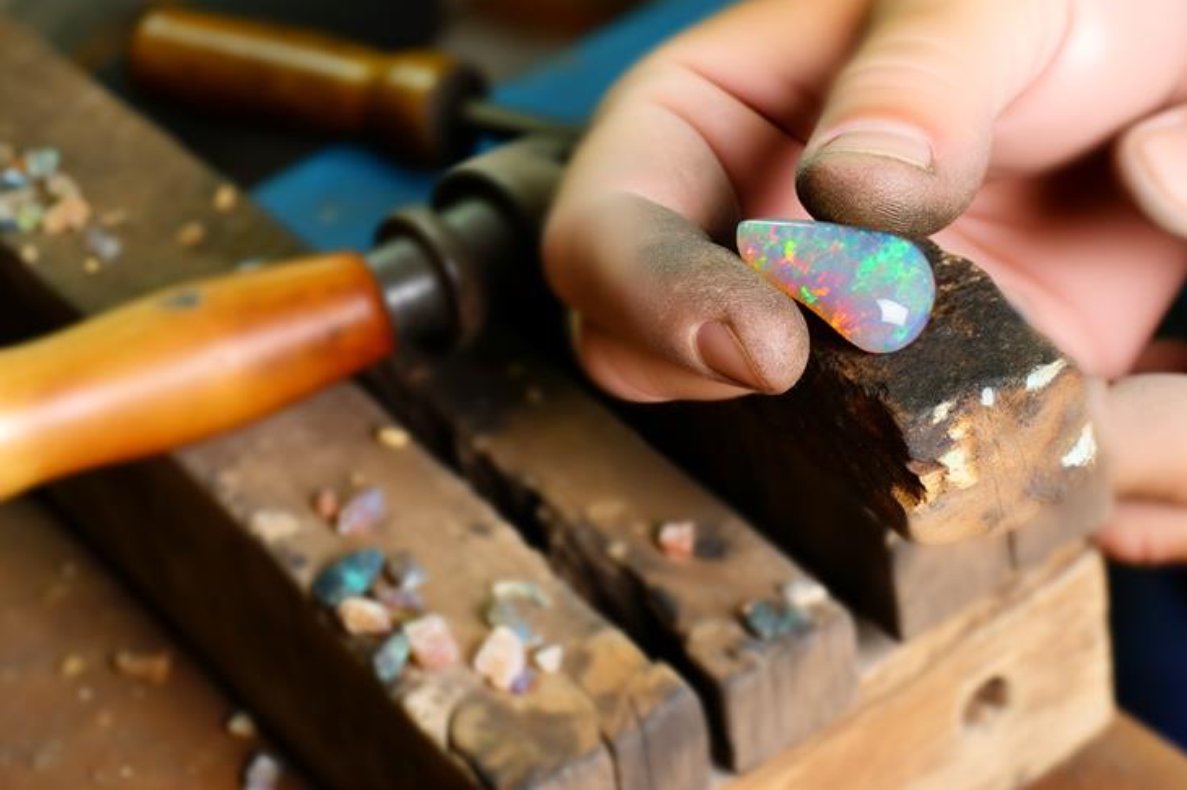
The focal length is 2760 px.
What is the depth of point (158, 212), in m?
0.451
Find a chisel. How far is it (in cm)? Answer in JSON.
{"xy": [326, 83], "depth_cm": 54.0}
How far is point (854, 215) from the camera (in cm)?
34.3
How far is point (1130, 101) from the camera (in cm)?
42.6
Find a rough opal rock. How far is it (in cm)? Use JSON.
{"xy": [846, 277], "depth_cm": 33.9}
